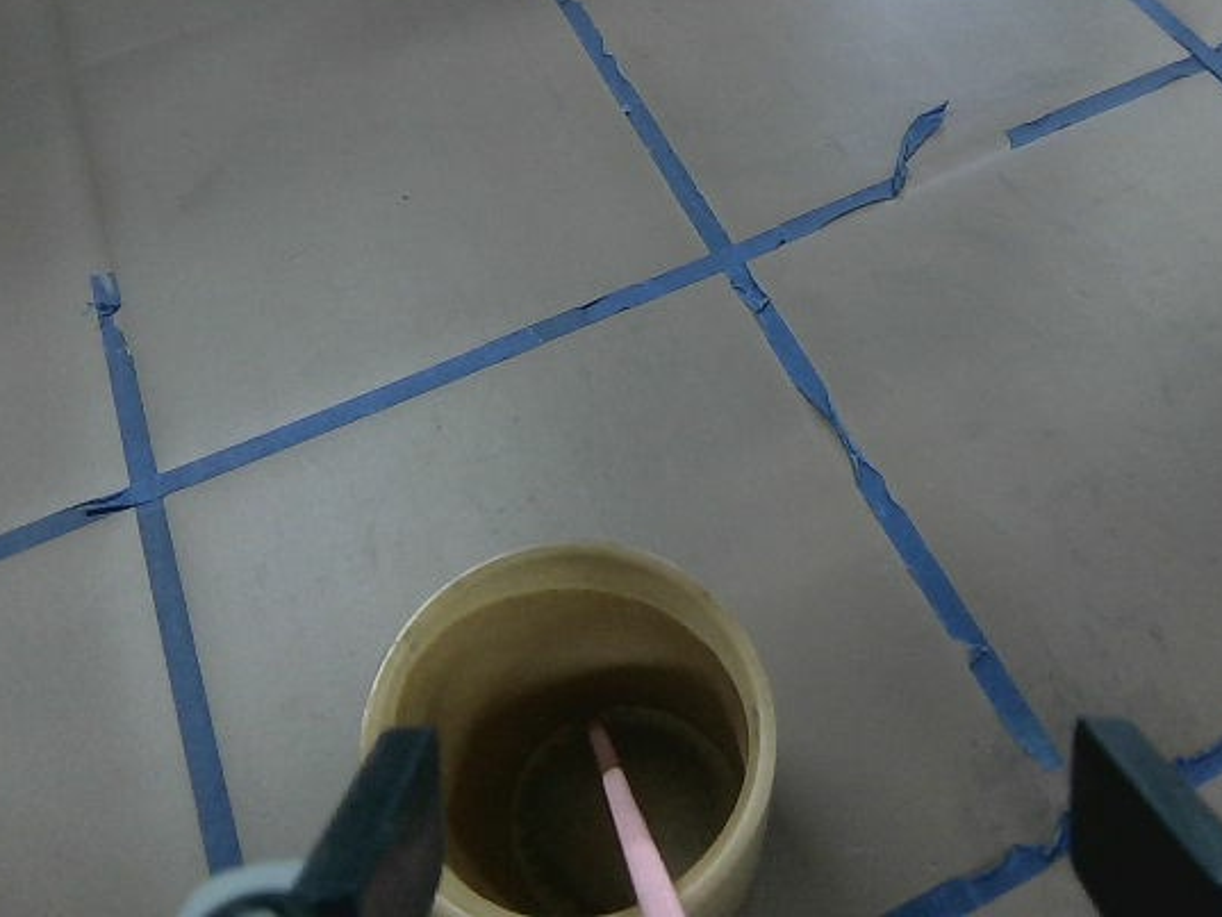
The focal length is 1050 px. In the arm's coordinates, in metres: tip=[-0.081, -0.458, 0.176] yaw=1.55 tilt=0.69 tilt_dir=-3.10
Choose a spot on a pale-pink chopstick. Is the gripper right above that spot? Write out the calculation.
Pale-pink chopstick: at (617, 792)
Spot straight below the gripper: (750, 827)
Offset right in the picture ≈ -0.030 m
Offset up in the picture ≈ 0.014 m
Picture right, in the arm's axes = (cos(yaw), sin(yaw)) = (cos(1.55), sin(1.55)) = (0.021, 1.000)
Picture up, in the arm's axes = (-sin(yaw), cos(yaw)) = (-1.000, 0.021)
Move = offset right × picture right + offset up × picture up = -0.030 × (0.021, 1.000) + 0.014 × (-1.000, 0.021) = (-0.015, -0.030) m
New position = tip + move = (-0.081, -0.458) + (-0.015, -0.030) = (-0.096, -0.488) m
Distance to move = √((-0.015)² + (-0.030)²) = 0.034 m
Lined up (within 0.02 m)? 0.034 ≥ 0.02, so no
